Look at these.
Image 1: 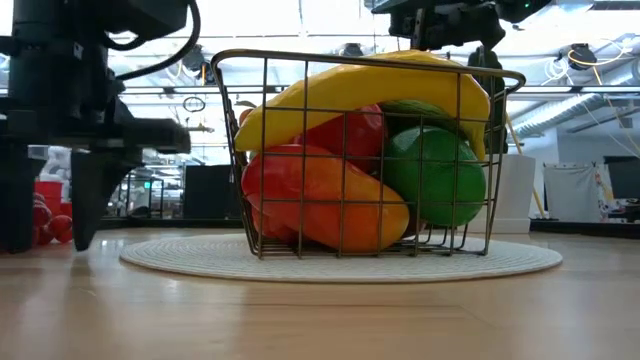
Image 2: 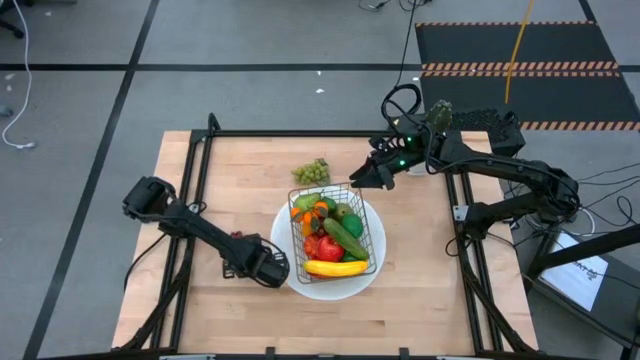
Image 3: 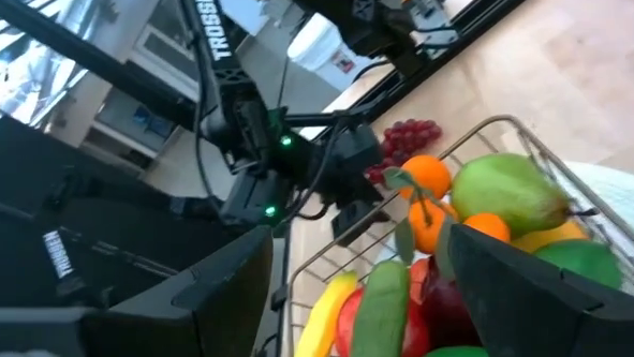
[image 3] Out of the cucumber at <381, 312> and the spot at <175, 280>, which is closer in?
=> the spot at <175, 280>
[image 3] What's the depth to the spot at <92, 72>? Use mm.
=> 598 mm
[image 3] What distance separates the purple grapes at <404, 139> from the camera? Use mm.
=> 511 mm
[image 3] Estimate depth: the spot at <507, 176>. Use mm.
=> 250 mm
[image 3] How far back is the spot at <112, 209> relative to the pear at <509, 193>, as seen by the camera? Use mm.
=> 1881 mm
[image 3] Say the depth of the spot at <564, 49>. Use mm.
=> 408 mm
